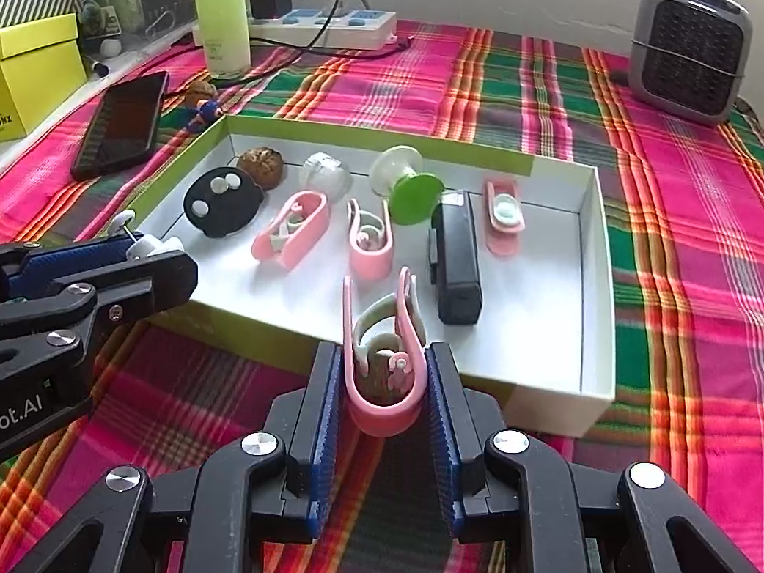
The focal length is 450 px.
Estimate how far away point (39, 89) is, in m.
0.391
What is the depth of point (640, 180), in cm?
28.3
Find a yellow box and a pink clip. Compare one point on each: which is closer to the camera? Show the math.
Yellow box: pixel (12, 94), depth ≈ 34.8 cm
Pink clip: pixel (391, 362), depth ≈ 11.5 cm
Depths: 11.5 < 34.8
Closer to the camera: pink clip
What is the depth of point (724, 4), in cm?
27.6
